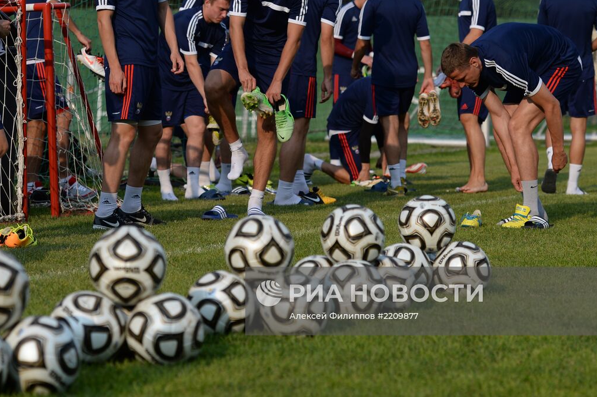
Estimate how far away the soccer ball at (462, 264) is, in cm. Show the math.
Edges: (432, 264), (490, 264)
Real span ≈ 28.7 cm
Span in pixels = 490 - 432 = 58 px
Focal length ≈ 1750 px
Depth = focal length * real span / span in pixels = 1750 * 28.7 / 58 = 865.9 cm
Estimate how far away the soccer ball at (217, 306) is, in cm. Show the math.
Edges: (217, 270), (217, 333)
Real span ≈ 26.4 cm
Span in pixels = 333 - 270 = 63 px
Depth = focal length * real span / span in pixels = 1750 * 26.4 / 63 = 733.3 cm
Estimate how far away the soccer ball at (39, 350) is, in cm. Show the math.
Edges: (44, 315), (44, 395)
Real span ≈ 26.9 cm
Span in pixels = 395 - 315 = 80 px
Depth = focal length * real span / span in pixels = 1750 * 26.9 / 80 = 588.4 cm
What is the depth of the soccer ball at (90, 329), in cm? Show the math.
Edges: (72, 292), (115, 353)
Real span ≈ 27.9 cm
Span in pixels = sqrt((115 - 72)^2 + (353 - 292)^2) = 75 px
Depth = focal length * real span / span in pixels = 1750 * 27.9 / 75 = 651.0 cm
